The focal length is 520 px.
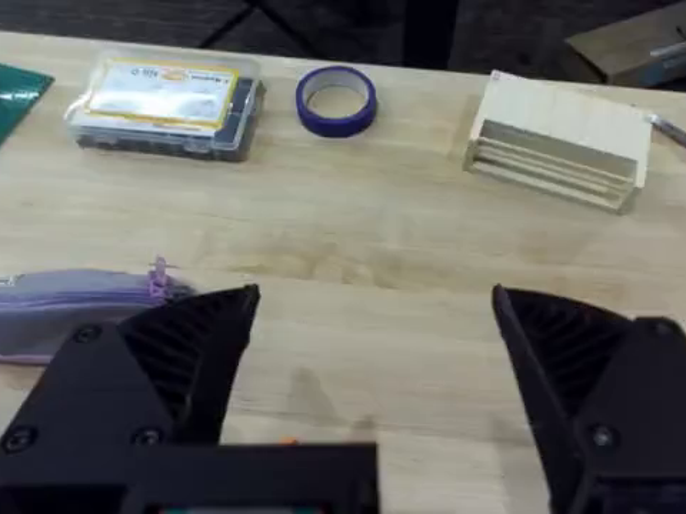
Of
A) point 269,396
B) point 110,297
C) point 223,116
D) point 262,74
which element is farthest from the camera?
point 262,74

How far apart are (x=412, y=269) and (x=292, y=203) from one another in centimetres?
15.2

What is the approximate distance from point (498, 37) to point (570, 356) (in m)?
2.19

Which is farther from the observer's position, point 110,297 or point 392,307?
point 392,307

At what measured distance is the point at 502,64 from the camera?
197.0 cm

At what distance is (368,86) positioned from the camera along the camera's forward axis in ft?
2.06

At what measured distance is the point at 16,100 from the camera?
2.155ft

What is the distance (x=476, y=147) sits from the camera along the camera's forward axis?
56.9cm

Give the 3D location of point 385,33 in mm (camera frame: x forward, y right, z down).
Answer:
(1983, 162, -858)

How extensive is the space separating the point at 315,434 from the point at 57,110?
1.648ft

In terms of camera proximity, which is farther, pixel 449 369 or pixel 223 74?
pixel 223 74

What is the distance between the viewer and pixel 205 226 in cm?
56.9

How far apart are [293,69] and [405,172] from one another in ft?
0.71

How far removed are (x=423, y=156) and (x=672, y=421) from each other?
527mm

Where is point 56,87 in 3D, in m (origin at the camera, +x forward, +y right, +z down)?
(0.673, -0.359, -0.213)

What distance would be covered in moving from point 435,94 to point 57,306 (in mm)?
479

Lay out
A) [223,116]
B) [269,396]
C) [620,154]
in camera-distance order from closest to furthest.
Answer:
[269,396]
[620,154]
[223,116]

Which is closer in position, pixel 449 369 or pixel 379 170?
pixel 449 369

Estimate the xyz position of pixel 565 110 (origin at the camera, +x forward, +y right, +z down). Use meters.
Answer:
(0.567, 0.247, -0.163)

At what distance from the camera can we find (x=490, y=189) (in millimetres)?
585

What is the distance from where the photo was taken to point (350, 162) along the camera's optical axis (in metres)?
0.61

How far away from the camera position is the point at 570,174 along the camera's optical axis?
0.57 m

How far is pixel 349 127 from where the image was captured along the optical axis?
613mm
